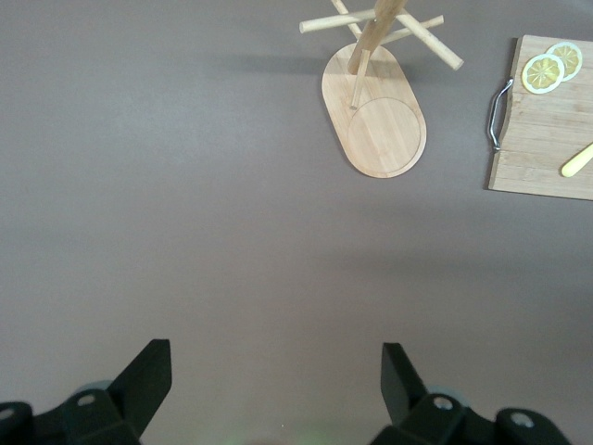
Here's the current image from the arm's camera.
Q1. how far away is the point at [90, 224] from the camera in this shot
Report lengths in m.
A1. 0.627

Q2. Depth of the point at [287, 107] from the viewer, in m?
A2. 0.588

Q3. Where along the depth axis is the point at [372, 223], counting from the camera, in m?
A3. 0.620

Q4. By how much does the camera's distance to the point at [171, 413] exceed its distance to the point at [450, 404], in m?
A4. 0.590

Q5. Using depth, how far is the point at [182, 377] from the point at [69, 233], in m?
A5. 0.335

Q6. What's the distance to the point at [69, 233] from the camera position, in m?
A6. 0.630

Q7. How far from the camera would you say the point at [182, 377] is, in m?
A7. 0.678

